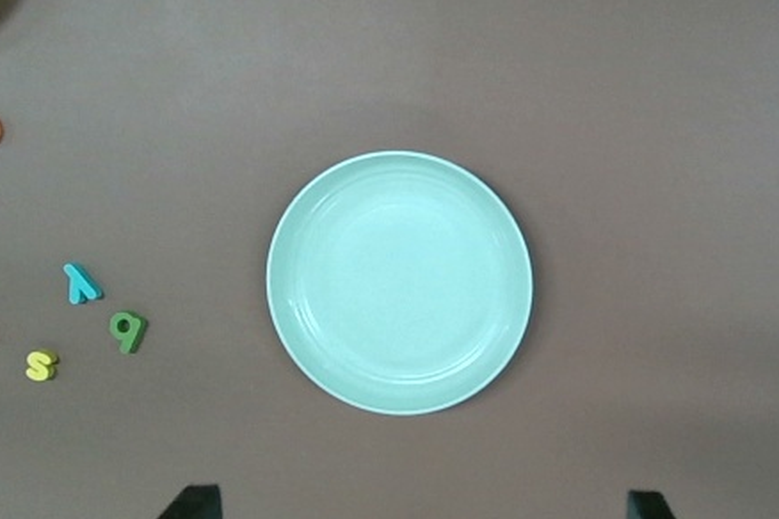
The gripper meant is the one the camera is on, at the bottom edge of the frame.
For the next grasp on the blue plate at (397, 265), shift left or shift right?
left

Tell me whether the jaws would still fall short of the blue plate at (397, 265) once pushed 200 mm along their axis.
yes

